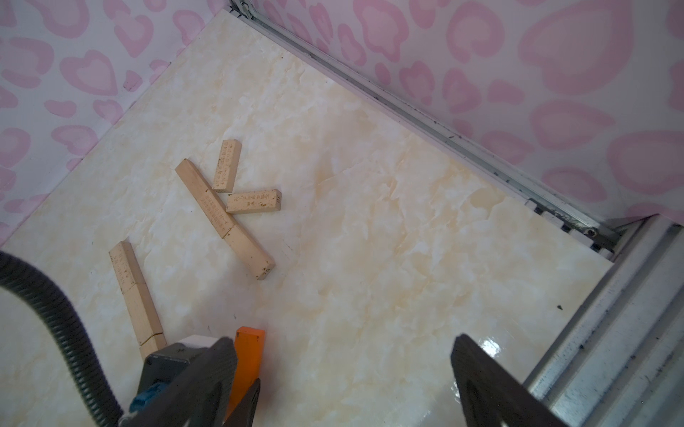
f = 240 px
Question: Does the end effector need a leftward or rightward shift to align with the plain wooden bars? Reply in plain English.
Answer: For alignment with the plain wooden bars, the direction of travel is left.

